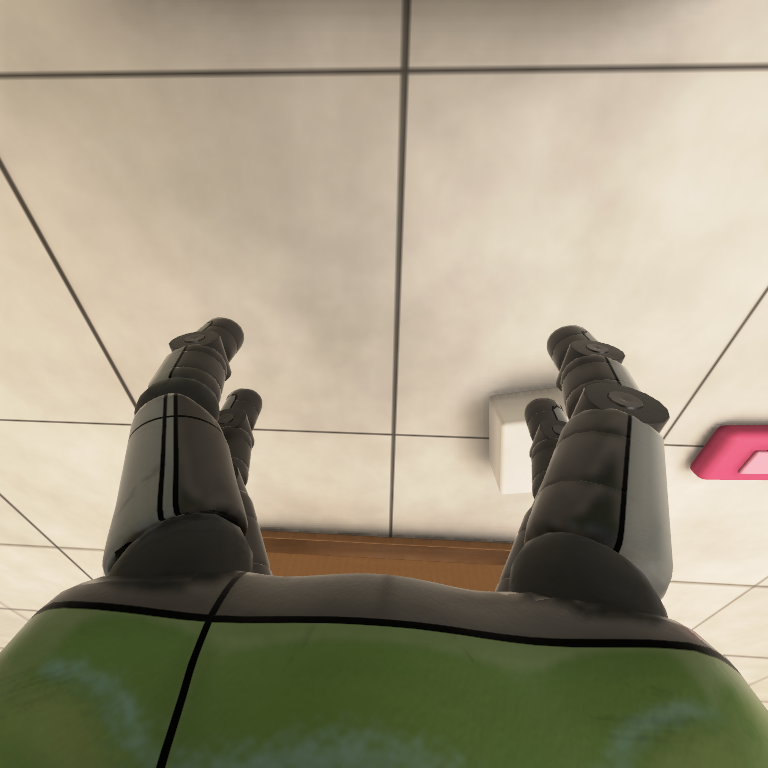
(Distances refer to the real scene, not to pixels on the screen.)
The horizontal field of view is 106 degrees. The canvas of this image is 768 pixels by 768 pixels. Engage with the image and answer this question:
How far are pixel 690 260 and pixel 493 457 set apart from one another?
0.234 m

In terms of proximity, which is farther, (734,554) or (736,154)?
(734,554)

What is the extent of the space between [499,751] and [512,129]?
27.1 centimetres

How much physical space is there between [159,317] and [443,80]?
11.68 inches

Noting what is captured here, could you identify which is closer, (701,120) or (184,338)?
(184,338)

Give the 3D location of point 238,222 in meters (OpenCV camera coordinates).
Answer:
(-0.115, -0.128, 0.229)

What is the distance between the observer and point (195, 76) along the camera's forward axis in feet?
0.608

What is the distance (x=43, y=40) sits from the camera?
18.0cm

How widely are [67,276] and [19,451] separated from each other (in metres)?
0.306

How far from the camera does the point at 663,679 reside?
0.025 m

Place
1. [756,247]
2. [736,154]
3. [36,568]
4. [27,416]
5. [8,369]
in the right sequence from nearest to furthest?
[736,154] < [756,247] < [8,369] < [27,416] < [36,568]

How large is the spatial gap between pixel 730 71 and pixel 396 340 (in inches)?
10.41

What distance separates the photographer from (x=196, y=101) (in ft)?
0.629

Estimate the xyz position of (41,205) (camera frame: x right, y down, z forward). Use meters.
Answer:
(-0.272, -0.142, 0.229)

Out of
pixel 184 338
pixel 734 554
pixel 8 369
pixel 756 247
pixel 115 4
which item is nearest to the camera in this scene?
pixel 184 338

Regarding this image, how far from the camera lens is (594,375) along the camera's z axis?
8.4 centimetres

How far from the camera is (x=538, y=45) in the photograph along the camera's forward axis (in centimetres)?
17.1

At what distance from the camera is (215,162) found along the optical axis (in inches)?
8.22

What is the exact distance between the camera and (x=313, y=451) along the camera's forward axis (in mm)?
360

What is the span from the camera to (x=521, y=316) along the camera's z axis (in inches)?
10.12

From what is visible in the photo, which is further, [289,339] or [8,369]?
[8,369]

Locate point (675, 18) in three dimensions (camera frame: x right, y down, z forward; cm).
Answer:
(16.5, -20.7, 16.3)

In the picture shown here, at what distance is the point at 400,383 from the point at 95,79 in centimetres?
30.7
